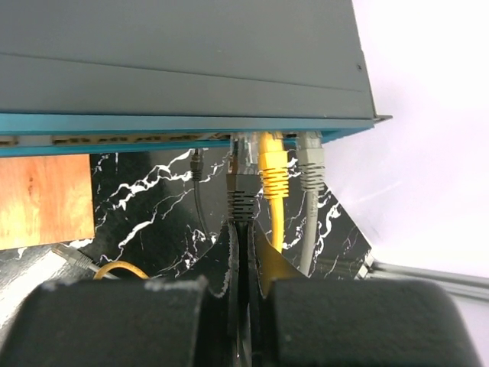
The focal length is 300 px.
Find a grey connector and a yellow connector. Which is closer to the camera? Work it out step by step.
Grey connector: pixel (70, 254), depth ≈ 34.4 cm
Yellow connector: pixel (272, 160), depth ≈ 13.9 cm
Comparison: 13.9 < 34.4
Closer: yellow connector
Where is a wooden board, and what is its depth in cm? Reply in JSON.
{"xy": [44, 190], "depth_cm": 32.8}
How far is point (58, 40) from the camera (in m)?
0.084
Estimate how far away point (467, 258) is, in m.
0.446
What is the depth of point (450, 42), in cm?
27.6
